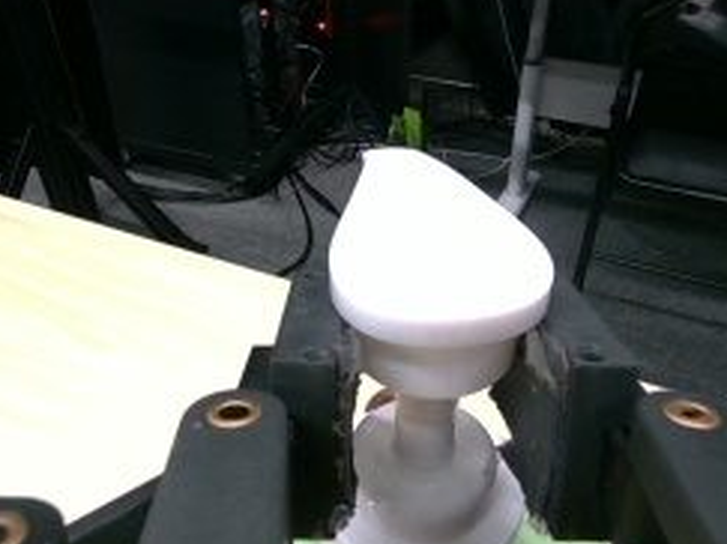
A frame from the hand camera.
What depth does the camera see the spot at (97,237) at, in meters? about 0.550 m
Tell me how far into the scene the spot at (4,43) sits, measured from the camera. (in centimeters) about 138.0 cm
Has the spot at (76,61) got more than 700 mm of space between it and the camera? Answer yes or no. yes
